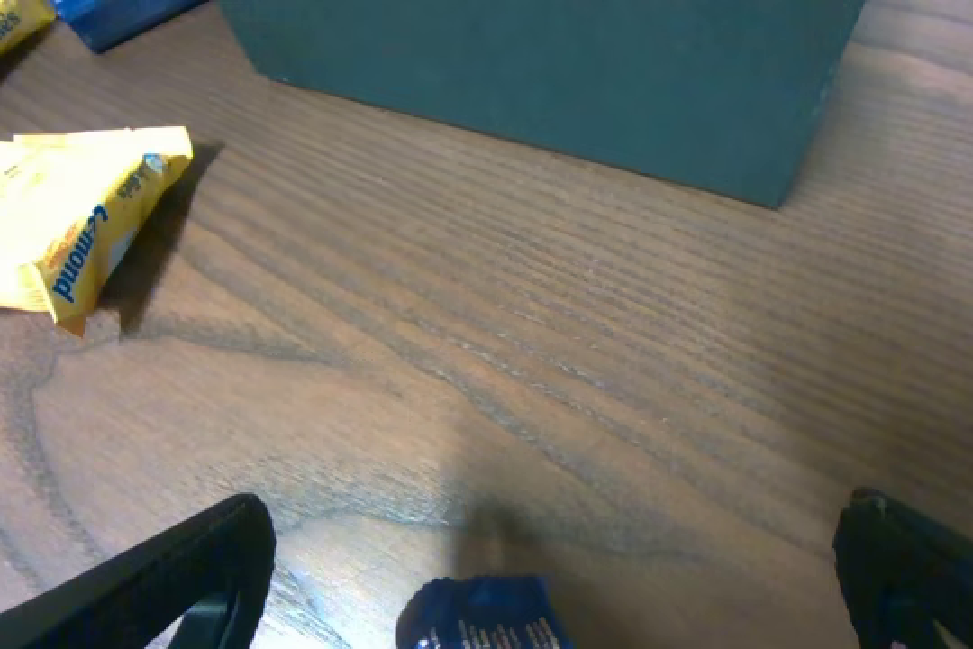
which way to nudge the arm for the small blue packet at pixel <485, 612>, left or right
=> The lateral correction needed for the small blue packet at pixel <485, 612> is to the left.
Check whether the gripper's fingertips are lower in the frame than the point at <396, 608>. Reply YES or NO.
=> NO.
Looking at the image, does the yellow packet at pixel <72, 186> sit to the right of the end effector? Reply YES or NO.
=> NO
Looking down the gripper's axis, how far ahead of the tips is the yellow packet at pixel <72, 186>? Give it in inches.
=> Looking down the gripper's axis, the fingertips are behind the yellow packet at pixel <72, 186> by 4 inches.
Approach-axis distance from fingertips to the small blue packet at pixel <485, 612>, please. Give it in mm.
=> Moving straight along its axis, the tool tip reaches the level of the small blue packet at pixel <485, 612> after 12 millimetres.
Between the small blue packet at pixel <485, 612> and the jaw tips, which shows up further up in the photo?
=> In the photo, the jaw tips appear further up.
